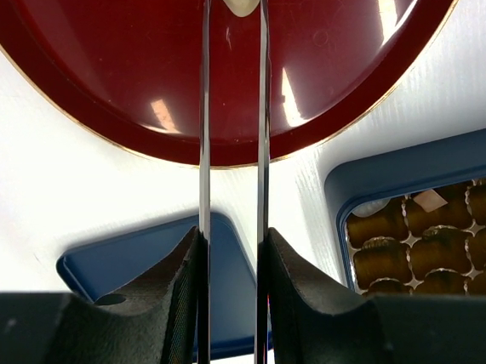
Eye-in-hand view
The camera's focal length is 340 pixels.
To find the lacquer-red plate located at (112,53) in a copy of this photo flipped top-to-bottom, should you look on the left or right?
left
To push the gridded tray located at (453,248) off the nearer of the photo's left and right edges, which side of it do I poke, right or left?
left
